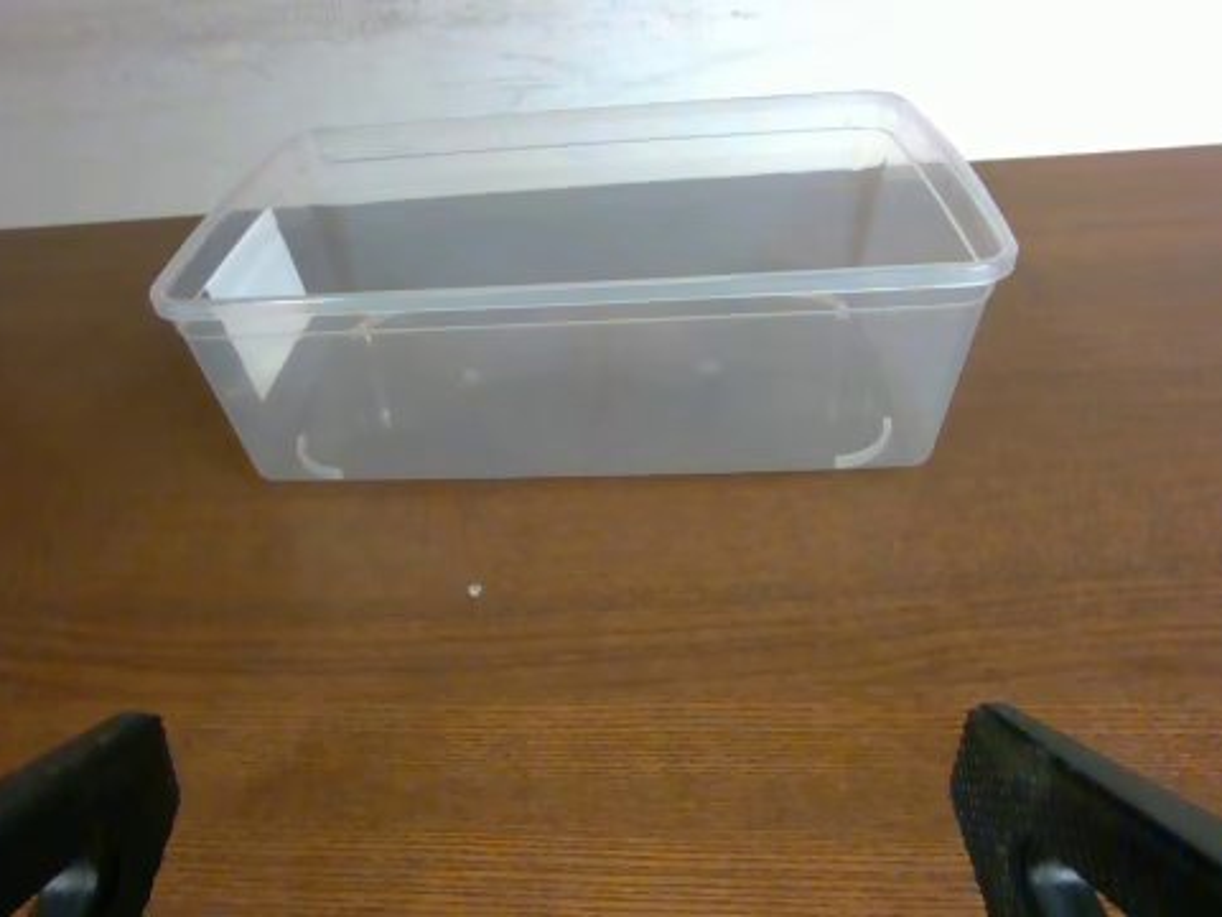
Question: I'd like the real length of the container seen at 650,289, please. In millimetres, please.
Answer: That's around 305 mm.

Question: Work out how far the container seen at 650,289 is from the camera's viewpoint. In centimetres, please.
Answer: Somewhere near 29.1 cm.

